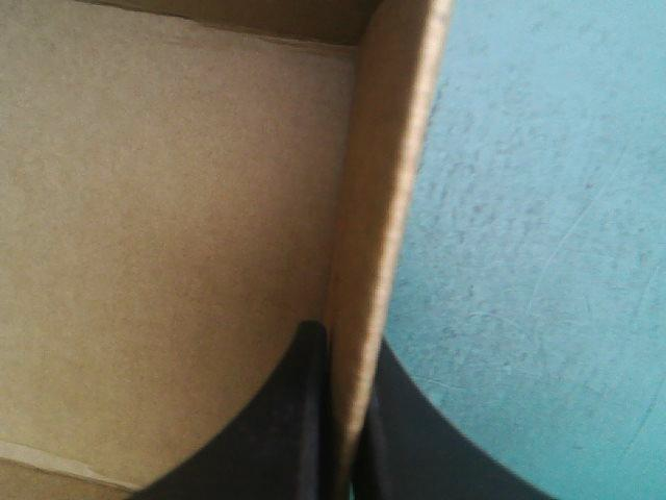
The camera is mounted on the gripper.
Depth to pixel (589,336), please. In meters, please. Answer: 0.24 meters
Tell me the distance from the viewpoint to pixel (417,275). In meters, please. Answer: 0.25 meters
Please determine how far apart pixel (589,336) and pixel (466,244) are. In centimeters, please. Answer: 7 centimeters
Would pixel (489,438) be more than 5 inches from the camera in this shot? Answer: yes
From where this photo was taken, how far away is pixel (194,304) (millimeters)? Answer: 181 millimeters
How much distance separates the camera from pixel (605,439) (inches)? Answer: 10 inches
